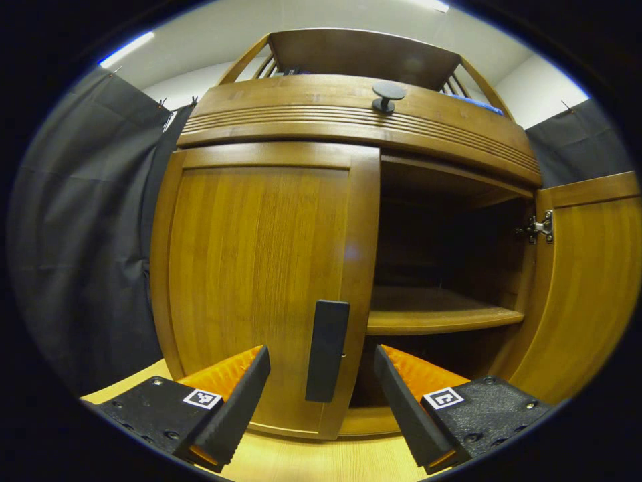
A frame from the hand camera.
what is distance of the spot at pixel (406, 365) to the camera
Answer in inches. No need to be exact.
4
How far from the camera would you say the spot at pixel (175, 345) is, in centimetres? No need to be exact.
22
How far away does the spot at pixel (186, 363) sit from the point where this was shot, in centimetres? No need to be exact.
22
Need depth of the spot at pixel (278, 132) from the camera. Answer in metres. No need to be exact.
0.22
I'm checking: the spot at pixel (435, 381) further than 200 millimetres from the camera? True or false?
false
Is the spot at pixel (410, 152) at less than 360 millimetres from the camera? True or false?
true
